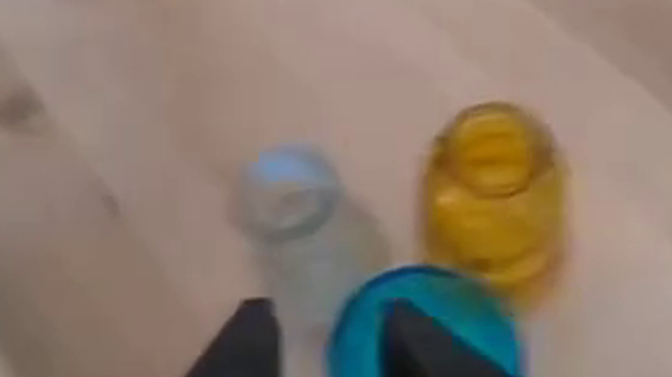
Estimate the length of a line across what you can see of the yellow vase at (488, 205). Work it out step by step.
Actual size ~ 5.2 cm
Edges: (421, 205), (564, 205)
Size in pixels = 564 - 421 = 143 px
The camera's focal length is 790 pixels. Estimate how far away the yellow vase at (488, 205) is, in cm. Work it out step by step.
Distance = focal length * actual size / size in pixels = 790 * 5.2 / 143 = 28.7 cm
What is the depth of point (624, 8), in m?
0.397
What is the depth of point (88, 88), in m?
0.467
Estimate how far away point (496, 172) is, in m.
0.274
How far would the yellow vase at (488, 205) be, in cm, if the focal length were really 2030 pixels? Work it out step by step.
Distance = focal length * actual size / size in pixels = 2030 * 5.2 / 143 = 73.8 cm
